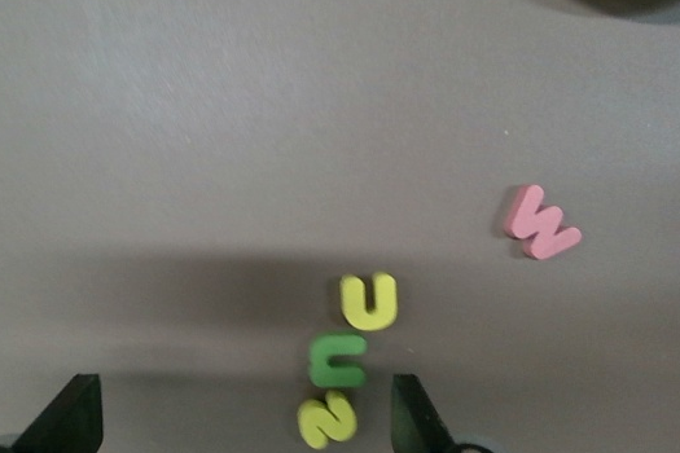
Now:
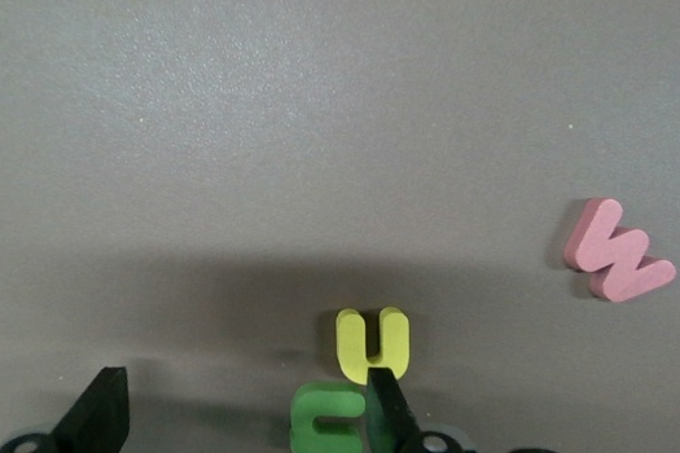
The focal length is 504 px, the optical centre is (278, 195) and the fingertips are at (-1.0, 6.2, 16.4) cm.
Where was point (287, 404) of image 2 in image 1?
[306, 347]
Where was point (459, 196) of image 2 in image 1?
[427, 186]
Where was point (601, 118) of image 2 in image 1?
[527, 125]
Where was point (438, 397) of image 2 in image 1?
[419, 337]
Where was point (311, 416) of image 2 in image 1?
[325, 355]
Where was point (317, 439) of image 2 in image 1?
[331, 372]
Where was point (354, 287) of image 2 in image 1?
[353, 259]
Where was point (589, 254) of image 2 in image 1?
[522, 225]
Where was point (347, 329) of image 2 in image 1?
[350, 290]
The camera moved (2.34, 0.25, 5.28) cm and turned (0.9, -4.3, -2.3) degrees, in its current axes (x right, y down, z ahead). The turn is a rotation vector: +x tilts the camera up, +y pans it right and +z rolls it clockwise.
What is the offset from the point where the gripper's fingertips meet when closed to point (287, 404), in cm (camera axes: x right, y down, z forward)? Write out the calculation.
Same point in image 1: (306, 347)
Lens distortion: small
Corrected for the turn = (306, 347) rotated by (-0.9, 4.3, 2.3) degrees = (338, 358)
Disparity in x = 338 − 287 = 51 px
Pixels from centre = 338 − 278 = 60 px
Depth = (focal length × move right − pixels from centre × move ahead) ÷ disparity = (504 × 2.34 − 60 × 5.28) ÷ 51 = (1179.36 − 316.8) ÷ 51 = 862.56 ÷ 51 = 16.9 cm
Right of the camera = (x − centre x) × depth ÷ focal length = (287 − 278) × 16.9 ÷ 504 = 0.3 cm
Down from the camera = (y − centre y) × depth ÷ focal length = (404 − 195) × 16.9 ÷ 504 = 7.0 cm
From the fingertips = (right, down, depth) − fingertips = (0.3, 7.0, 16.9) − (-1.0, 6.2, 16.4) = (1.3, 0.8, 0.5) cm
Between the fingers? yes
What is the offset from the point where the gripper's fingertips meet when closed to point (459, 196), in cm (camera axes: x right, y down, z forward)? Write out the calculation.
Same point in image 1: (427, 186)
Lens distortion: small
Corrected for the turn = (427, 186) rotated by (-0.9, 4.3, 2.3) degrees = (469, 201)
Disparity in x = 469 − 459 = 10 px
Pixels from centre = 469 − 278 = 191 px
Depth = (focal length × move right − pixels from centre × move ahead) ÷ disparity = (504 × 2.34 − 191 × 5.28) ÷ 10 = (1179.36 − 1008.48) ÷ 10 = 170.88 ÷ 10 = 17.1 cm
Right of the camera = (x − centre x) × depth ÷ focal length = (459 − 278) × 17.1 ÷ 504 = 6.1 cm
Down from the camera = (y − centre y) × depth ÷ focal length = (196 − 195) × 17.1 ÷ 504 = 0.0 cm
From the fingertips = (right, down, depth) − fingertips = (6.1, 0.0, 17.1) − (-1.0, 6.2, 16.4) = (7.1, -6.2, 0.7) cm
Between the fingers? no
